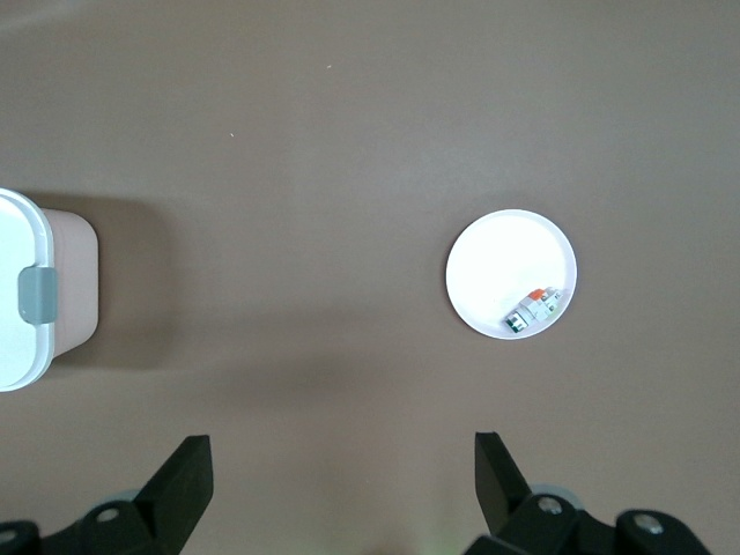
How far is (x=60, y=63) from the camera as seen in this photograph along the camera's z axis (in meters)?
0.629

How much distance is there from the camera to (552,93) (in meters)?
0.624

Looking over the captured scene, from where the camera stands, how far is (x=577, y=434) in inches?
26.59

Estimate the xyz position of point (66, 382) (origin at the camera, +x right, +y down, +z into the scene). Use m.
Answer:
(-0.469, 0.158, 0.678)

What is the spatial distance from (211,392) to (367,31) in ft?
1.875

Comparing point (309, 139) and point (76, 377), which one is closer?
point (309, 139)

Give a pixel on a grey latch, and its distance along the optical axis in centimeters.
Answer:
(37, 293), 50.0 centimeters

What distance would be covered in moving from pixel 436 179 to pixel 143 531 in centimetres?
59.3

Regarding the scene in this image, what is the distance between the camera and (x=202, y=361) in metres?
0.672

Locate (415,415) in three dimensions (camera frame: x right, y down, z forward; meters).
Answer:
(0.065, 0.206, 0.675)

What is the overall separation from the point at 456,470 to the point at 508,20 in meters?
0.658

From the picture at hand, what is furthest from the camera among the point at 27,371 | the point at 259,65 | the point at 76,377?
the point at 76,377

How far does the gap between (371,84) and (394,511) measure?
640 millimetres

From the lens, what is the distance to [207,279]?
2.160 feet

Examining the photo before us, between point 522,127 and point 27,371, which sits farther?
point 522,127

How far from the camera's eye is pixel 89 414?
0.683 metres

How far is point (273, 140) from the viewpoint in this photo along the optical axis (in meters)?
0.636

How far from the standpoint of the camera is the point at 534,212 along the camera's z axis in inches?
25.26
